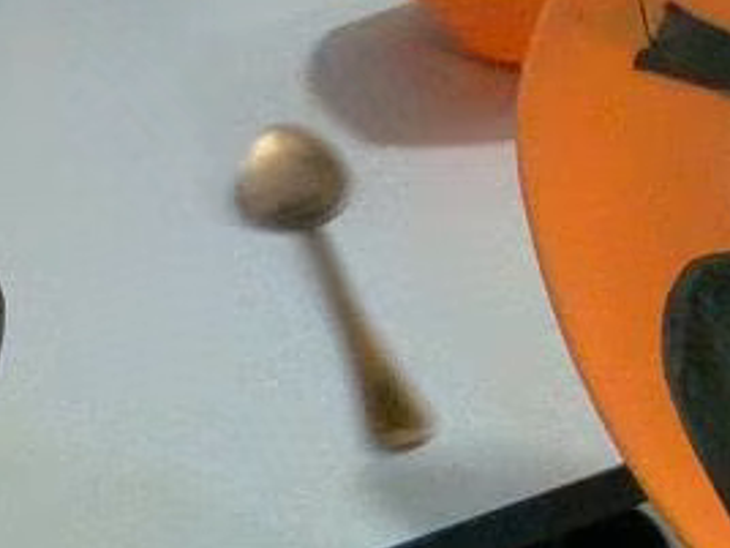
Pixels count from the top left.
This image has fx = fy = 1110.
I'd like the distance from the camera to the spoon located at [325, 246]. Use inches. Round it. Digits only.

15

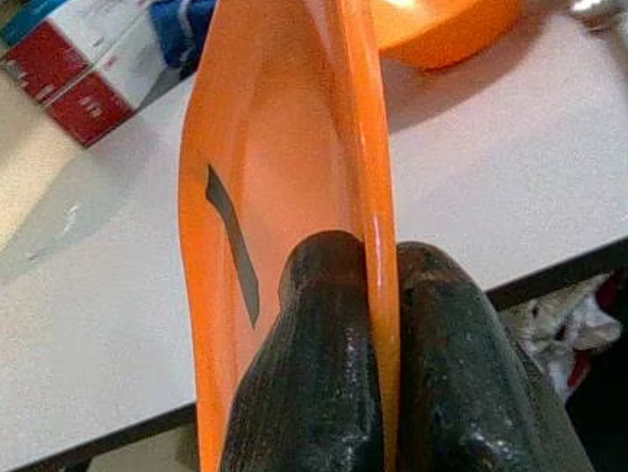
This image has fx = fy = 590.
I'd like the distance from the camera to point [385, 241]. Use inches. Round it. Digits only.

3

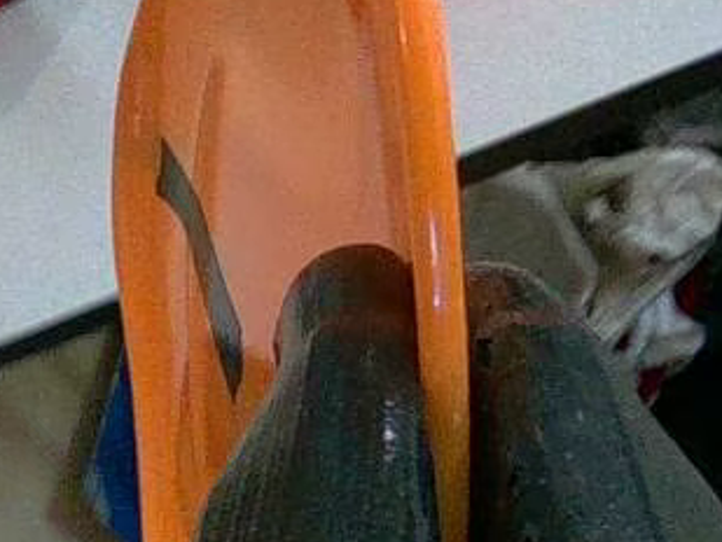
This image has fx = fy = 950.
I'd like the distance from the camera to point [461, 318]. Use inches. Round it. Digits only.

3

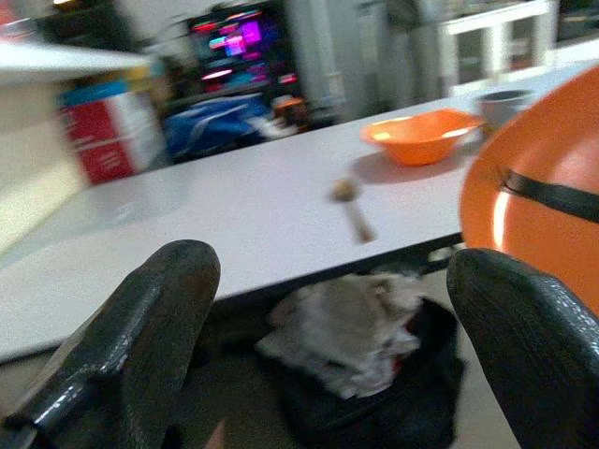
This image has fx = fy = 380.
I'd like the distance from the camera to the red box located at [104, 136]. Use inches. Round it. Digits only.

38

